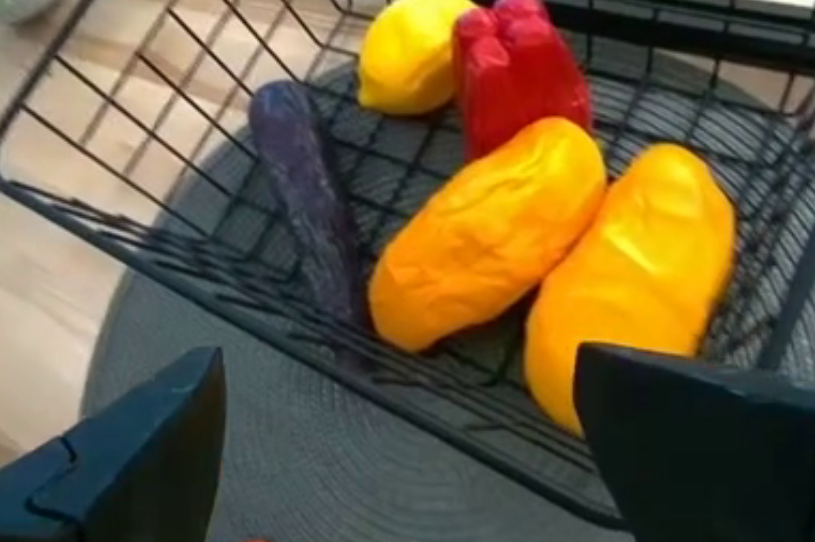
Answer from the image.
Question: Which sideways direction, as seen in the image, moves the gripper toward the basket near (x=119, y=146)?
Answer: left

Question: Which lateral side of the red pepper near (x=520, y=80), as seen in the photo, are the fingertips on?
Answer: left

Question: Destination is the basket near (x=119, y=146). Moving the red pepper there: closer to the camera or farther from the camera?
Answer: farther

